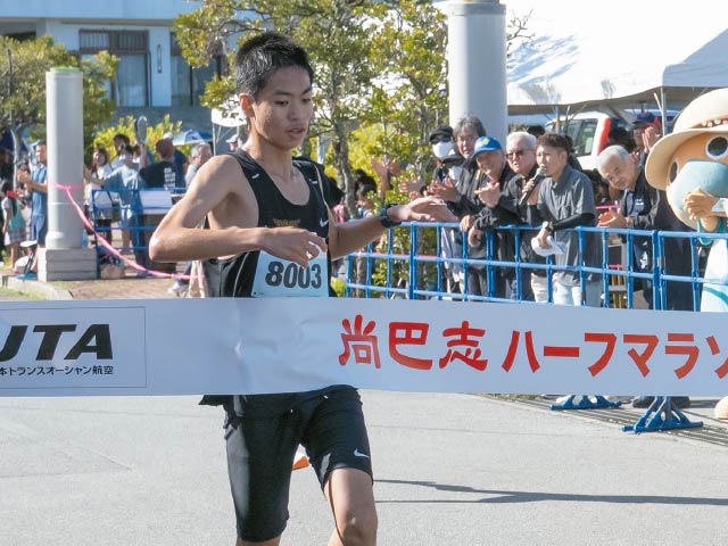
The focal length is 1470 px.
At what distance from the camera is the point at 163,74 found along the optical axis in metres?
53.1

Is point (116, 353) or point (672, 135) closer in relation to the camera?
point (116, 353)

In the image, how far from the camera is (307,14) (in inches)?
664

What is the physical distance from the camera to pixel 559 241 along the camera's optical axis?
10.1 metres

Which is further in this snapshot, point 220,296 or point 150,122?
point 150,122

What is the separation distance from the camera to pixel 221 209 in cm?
471

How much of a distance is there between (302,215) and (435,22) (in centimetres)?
1224

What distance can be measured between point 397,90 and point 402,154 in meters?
1.12

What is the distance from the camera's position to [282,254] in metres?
4.29

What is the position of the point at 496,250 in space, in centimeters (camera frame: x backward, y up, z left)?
(-1080, 16, -97)

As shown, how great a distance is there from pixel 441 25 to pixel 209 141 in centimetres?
1882

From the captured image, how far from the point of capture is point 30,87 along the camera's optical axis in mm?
32661

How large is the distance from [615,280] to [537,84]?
940 centimetres

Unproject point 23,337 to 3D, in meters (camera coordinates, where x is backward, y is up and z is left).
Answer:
(-5.50, -0.24, 1.28)

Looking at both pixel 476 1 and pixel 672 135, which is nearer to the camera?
pixel 672 135

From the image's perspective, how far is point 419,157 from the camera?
50.1 feet

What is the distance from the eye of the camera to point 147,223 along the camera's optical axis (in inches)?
809

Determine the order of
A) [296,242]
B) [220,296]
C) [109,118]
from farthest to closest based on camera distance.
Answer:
1. [109,118]
2. [220,296]
3. [296,242]

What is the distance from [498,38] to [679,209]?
14.9 feet

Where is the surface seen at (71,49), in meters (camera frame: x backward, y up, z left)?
(-51.10, 7.78, 10.19)

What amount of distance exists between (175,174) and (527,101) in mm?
5218

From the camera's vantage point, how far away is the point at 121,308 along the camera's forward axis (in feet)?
18.0

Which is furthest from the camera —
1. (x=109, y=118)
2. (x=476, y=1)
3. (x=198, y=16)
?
(x=109, y=118)
